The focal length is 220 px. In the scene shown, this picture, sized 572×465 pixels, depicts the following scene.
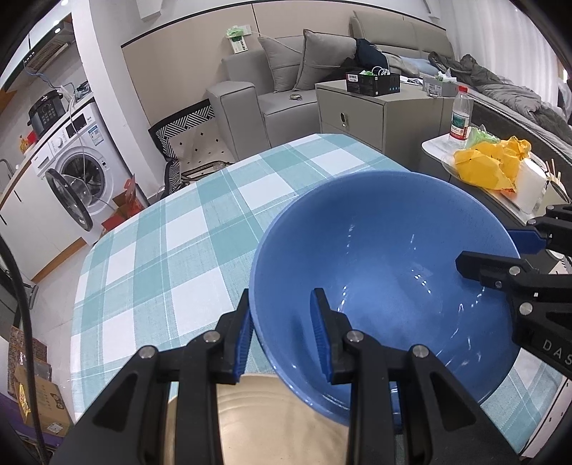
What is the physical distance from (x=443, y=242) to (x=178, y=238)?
35.2 centimetres

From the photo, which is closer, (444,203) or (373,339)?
(373,339)

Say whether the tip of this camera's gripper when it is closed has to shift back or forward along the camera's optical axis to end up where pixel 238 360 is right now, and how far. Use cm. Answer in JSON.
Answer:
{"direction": "back", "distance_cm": 6.0}

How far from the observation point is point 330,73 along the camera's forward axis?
1091 millimetres

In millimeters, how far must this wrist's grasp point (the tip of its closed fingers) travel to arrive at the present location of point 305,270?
27

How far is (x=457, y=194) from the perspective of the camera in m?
0.123

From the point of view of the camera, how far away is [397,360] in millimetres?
65

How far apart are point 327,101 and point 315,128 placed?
332mm

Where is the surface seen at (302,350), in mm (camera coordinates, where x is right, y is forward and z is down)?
(11, 121, 68)

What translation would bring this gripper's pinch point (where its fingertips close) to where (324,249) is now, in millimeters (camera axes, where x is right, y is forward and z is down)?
(30, 31, -26)

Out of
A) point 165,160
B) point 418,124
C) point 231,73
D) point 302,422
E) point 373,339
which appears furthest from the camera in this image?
point 165,160

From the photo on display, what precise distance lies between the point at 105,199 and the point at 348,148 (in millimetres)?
1403

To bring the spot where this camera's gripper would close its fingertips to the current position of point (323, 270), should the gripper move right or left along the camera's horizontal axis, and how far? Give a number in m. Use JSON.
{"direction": "right", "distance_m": 0.030}

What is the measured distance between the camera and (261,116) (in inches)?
38.77

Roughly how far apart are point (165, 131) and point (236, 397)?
1.825m

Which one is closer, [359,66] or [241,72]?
[359,66]

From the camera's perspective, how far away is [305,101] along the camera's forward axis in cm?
102.8

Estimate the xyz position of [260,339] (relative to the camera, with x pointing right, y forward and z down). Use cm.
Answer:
(-1.1, 8.9, 4.5)

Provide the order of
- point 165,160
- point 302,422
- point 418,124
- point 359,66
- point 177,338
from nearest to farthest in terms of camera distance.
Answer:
point 302,422, point 177,338, point 418,124, point 359,66, point 165,160

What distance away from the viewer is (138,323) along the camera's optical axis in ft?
0.764

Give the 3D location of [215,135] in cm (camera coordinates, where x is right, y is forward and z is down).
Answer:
(-57.8, 162.2, -85.7)

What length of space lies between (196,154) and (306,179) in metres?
1.625

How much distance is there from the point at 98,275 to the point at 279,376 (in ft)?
1.417

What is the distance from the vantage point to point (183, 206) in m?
0.386

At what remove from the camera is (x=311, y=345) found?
131 millimetres

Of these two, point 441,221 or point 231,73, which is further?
point 231,73

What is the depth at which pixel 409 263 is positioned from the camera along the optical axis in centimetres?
16.2
